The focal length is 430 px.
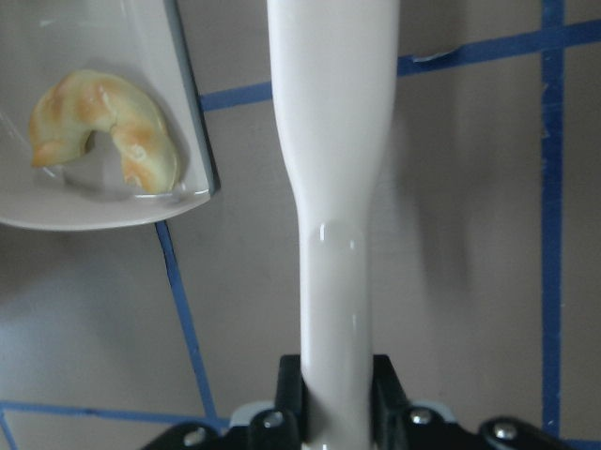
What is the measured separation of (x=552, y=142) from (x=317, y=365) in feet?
0.552

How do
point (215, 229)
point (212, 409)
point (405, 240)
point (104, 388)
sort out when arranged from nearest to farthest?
point (405, 240) → point (215, 229) → point (212, 409) → point (104, 388)

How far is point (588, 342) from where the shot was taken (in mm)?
246

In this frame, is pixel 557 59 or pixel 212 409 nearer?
pixel 557 59

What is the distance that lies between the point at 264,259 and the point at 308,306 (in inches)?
5.86

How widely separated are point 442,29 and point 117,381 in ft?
1.159

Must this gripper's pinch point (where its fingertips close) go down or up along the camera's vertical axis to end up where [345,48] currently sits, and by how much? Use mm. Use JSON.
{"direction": "up", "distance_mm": 113}

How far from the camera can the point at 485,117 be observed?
0.730ft

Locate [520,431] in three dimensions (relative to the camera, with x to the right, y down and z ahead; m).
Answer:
(0.052, 0.051, 0.104)

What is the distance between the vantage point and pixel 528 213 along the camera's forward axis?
23.3 cm

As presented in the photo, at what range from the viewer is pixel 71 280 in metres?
0.340

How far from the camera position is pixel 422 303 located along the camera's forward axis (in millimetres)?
266

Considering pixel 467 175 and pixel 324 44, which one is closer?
pixel 324 44

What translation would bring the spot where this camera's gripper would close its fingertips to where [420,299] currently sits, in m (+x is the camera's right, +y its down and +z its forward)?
(0.059, -0.012, 0.106)

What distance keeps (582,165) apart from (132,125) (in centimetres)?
24.3

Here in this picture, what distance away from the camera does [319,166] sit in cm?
13.8

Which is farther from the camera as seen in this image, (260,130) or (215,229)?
(215,229)

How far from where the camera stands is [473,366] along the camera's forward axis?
0.886 ft

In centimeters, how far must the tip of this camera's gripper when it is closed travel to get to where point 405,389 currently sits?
15.0

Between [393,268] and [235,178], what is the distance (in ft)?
0.371

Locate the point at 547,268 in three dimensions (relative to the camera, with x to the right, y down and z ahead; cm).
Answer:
(13.4, 2.6, 23.9)

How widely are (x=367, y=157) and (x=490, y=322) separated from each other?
0.170 metres

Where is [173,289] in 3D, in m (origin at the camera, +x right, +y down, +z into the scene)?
(-0.096, 0.049, 0.315)

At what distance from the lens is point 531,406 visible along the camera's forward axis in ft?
0.880

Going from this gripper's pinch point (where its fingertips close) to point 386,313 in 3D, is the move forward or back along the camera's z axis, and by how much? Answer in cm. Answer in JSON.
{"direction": "forward", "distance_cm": 11.5}

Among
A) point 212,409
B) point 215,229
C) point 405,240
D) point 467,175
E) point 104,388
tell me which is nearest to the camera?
point 467,175

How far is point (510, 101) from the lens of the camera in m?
0.217
